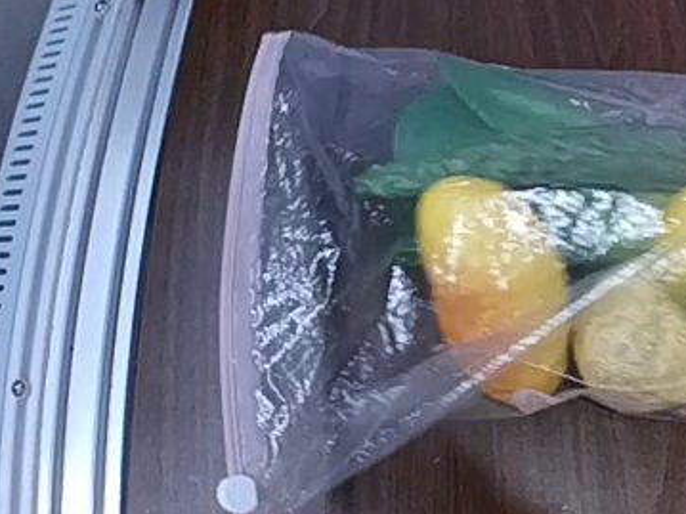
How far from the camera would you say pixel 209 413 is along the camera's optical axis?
0.33 m

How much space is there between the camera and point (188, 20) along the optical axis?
420 millimetres

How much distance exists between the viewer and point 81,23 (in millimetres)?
439

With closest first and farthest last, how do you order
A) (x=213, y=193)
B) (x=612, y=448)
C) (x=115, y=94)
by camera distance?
1. (x=612, y=448)
2. (x=213, y=193)
3. (x=115, y=94)

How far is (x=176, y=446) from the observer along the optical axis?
330mm

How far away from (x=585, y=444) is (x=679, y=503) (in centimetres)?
5.9

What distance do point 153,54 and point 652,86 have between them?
320mm

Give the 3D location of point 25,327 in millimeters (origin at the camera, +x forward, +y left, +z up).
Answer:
(367, 196, -42)

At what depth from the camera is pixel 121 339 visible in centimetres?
35.4

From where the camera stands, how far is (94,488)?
0.33m

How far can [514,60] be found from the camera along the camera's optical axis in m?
0.37

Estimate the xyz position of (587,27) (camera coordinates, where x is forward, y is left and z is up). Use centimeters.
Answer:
(36.6, -14.9, 14.4)

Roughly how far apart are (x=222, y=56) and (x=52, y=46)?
147 mm

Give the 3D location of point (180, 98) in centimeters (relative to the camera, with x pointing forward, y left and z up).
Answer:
(39.9, 10.5, 10.1)

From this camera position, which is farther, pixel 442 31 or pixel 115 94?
pixel 115 94

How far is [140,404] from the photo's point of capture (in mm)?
341

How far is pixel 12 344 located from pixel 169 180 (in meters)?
0.14

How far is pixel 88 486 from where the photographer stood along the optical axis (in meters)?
0.33

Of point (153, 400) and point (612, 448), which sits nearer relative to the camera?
point (612, 448)

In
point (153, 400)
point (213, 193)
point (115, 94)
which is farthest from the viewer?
point (115, 94)

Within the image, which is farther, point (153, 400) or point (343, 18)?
point (343, 18)

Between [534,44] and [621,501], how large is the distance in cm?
26.6

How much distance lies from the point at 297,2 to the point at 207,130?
10.6 centimetres
